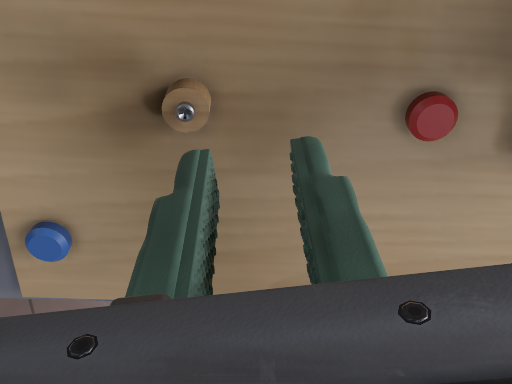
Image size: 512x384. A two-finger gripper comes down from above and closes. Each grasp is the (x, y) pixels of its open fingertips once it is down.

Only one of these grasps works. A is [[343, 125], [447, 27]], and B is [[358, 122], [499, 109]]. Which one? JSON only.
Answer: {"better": "B", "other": "misses"}

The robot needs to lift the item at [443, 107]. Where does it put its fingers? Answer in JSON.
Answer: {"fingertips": [[392, 145], [468, 81]]}

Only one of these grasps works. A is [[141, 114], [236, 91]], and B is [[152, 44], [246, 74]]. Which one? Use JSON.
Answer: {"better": "A", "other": "misses"}

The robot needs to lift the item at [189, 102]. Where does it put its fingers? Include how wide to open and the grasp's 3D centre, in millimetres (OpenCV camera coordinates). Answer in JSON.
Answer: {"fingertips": [[142, 89], [232, 116]], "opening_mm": 45, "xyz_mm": [-33, -43, 227]}

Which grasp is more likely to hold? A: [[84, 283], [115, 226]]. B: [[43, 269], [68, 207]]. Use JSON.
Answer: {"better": "B", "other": "misses"}

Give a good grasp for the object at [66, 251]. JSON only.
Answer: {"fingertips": [[11, 218], [89, 255]]}

